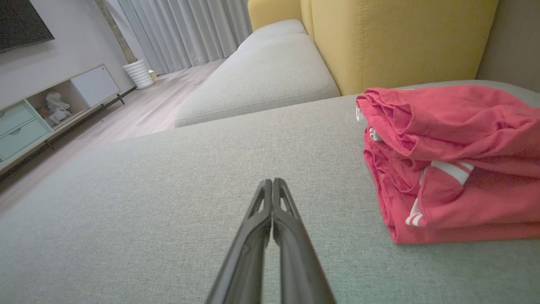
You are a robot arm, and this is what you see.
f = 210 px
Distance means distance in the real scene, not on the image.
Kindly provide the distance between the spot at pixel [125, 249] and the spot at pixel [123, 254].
0.6 centimetres
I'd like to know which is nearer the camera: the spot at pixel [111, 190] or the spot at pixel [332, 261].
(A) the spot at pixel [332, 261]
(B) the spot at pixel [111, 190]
A
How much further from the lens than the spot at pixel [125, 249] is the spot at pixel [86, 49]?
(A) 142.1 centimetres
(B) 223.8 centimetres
B
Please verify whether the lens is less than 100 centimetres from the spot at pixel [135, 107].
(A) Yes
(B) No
B
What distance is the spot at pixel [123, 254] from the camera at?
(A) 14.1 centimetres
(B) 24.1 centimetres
B
